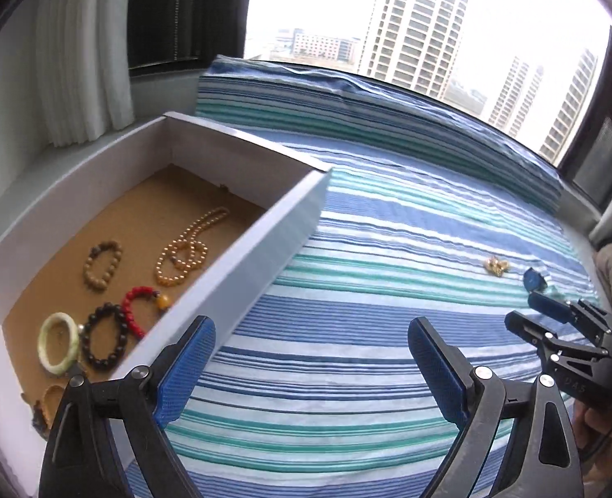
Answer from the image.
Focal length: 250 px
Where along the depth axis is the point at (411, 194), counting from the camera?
I'd say 18.0 in.
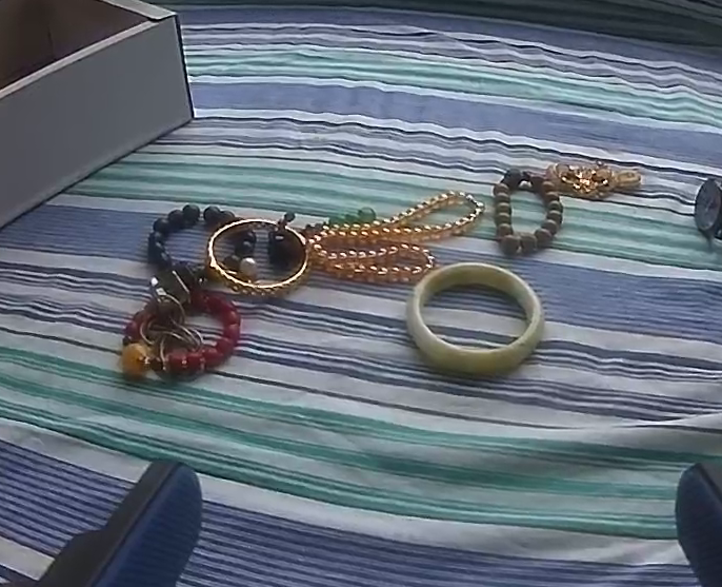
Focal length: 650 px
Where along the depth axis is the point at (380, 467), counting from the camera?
I'd say 12.1 in.
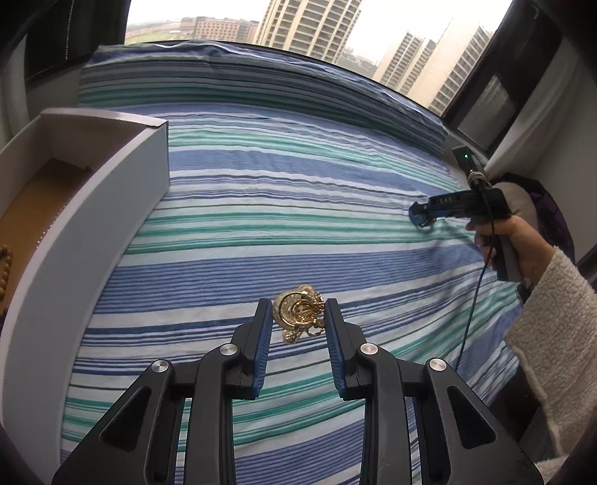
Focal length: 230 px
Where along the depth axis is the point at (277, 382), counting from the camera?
I'd say 7.6 in.
